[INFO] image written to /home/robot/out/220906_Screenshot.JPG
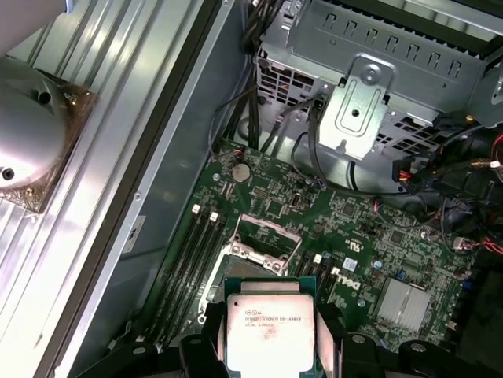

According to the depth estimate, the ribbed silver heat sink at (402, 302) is 31.7 cm from the camera.
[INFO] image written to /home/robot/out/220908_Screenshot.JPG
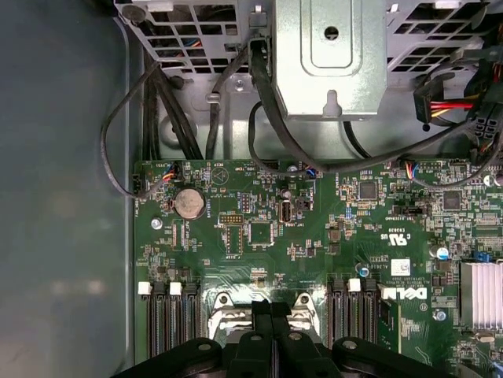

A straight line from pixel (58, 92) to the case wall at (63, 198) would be 4.8 cm long.
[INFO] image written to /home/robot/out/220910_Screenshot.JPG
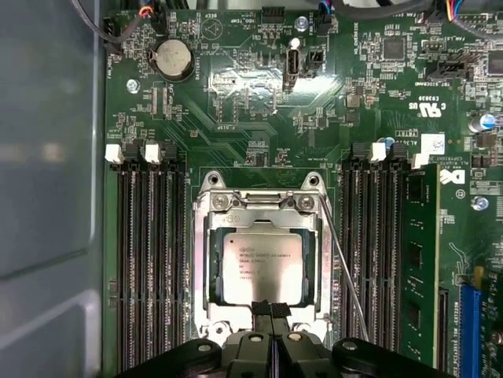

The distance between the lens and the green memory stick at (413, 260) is 15.8 cm.
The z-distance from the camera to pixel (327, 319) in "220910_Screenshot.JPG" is 17.2 cm.
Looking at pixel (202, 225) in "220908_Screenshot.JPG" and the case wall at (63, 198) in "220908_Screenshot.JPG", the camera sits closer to the case wall at (63, 198) in "220908_Screenshot.JPG".
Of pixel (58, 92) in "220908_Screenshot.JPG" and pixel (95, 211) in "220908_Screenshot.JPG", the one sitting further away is pixel (95, 211) in "220908_Screenshot.JPG".
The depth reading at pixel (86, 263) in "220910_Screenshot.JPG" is 16.2 cm.
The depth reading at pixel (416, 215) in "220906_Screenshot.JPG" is 34.5 cm.
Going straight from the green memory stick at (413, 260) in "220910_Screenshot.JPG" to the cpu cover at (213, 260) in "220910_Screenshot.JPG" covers 10.5 cm.
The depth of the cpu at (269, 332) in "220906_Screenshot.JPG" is 14.6 cm.
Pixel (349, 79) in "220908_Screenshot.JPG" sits 13.4 cm from the camera.
